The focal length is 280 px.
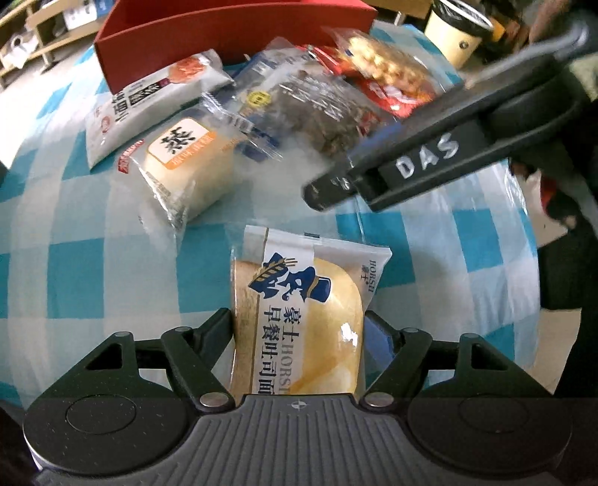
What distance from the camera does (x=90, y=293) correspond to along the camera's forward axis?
13.8 cm

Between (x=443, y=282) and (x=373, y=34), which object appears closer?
(x=443, y=282)

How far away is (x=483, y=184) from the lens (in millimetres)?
223

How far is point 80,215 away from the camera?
6.02 inches

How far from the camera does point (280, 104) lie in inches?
7.15

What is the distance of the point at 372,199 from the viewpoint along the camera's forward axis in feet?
0.31

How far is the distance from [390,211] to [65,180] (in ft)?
0.84

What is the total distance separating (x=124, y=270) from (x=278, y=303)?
10.1cm

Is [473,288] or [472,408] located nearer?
[472,408]

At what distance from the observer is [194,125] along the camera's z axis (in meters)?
0.15

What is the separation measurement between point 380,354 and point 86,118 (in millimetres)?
296

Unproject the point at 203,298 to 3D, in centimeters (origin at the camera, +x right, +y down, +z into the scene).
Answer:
(-5.4, 2.6, 15.1)

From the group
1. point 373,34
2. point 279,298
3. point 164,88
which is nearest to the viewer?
point 279,298

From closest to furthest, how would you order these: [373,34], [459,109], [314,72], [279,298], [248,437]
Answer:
[248,437], [459,109], [279,298], [314,72], [373,34]

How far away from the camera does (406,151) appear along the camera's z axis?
0.272 feet

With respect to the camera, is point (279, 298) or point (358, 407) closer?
point (358, 407)

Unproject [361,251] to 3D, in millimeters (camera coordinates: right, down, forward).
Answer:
(31, -1, 133)

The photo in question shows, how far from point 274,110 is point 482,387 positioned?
0.20 meters

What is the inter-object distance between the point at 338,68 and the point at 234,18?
0.10 meters

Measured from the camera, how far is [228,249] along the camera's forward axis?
0.534 ft

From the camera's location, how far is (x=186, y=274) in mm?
154

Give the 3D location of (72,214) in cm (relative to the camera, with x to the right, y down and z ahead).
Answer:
(-16.4, -2.8, 15.2)

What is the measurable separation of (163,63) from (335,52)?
151mm
